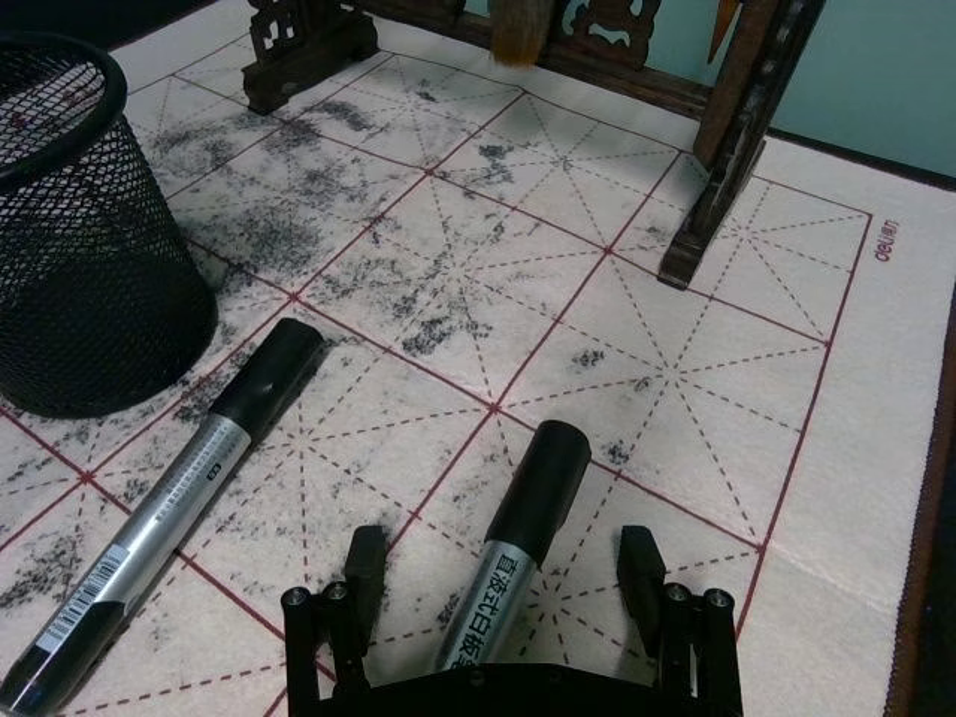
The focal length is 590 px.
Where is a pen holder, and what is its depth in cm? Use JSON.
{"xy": [84, 224], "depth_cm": 16.5}
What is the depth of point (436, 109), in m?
0.336
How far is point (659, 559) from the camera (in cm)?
14.7
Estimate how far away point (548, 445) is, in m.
0.186
